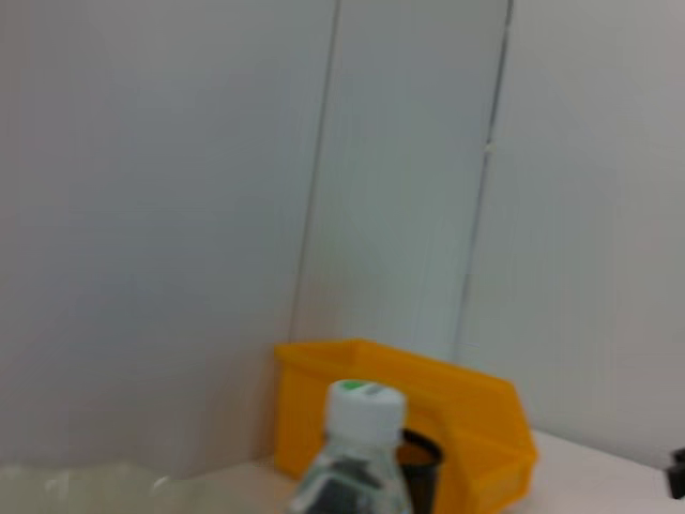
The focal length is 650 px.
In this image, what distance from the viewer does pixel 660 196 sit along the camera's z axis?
857 millimetres

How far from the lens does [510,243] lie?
37.76 inches

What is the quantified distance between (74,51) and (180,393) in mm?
282

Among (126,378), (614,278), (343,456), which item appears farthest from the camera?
(614,278)

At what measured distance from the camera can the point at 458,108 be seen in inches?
34.71

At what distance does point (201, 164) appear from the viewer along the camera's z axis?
0.533 m

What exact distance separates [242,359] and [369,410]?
364mm

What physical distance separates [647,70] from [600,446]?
0.505m

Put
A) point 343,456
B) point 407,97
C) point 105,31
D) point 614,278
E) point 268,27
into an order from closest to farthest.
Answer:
point 343,456, point 105,31, point 268,27, point 407,97, point 614,278

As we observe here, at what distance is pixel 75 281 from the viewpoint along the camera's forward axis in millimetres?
460

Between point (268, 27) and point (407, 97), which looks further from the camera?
point (407, 97)

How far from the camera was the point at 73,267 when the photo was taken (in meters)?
0.456

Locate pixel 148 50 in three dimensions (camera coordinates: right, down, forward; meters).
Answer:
(-0.135, -0.151, 0.476)

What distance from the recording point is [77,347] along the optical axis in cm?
47.0

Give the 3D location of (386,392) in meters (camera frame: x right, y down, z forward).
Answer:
(0.022, 0.056, 0.275)

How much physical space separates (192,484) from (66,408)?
11.1 cm

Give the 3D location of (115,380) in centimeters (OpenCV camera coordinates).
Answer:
(-16.8, 9.2, 50.0)

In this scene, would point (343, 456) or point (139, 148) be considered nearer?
point (343, 456)

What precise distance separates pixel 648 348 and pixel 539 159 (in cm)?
29.6

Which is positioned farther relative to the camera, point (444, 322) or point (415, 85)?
point (444, 322)

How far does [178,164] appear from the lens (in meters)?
0.513

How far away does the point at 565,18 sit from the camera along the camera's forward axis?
92.4 cm

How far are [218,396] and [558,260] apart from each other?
54.7cm
